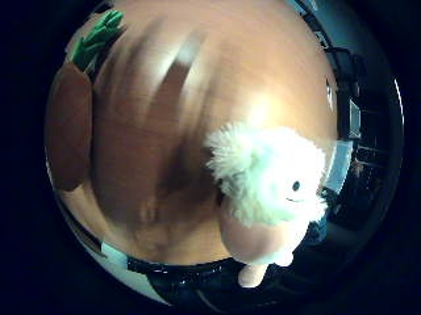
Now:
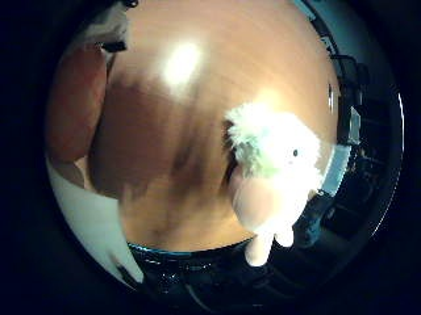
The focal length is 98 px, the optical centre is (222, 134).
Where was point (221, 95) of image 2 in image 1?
[204, 113]
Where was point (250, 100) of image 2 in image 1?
[238, 114]
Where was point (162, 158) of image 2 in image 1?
[150, 186]
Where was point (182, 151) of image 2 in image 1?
[168, 179]
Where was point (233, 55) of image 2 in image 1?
[215, 63]
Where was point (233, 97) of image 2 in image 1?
[218, 115]
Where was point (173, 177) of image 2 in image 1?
[164, 203]
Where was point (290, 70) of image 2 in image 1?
[285, 70]
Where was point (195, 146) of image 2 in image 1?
[181, 173]
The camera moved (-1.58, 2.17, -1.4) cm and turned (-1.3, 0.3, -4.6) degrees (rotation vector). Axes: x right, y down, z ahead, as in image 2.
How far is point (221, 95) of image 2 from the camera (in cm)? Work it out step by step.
Match in image 1: (204, 113)
Lens distortion: small
Without the rotation = (204, 113) rotated by (1.3, -0.3, 4.6) degrees = (205, 109)
Disparity in x = 205 - 221 = -16 px
Pixels from centre = 205 - 222 = -17 px
Depth = (focal length * move right - pixels from centre * move ahead) / disparity = (98 * (-1.58) - (-17) * (-1.4)) / (-16) = (-154.84 - 23.8) / (-16) = -178.64 / (-16) = 11.2 cm
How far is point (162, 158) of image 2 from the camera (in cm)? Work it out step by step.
Match in image 1: (150, 186)
Lens distortion: too large to triangulate
Depth by eye ~ 9.8 cm
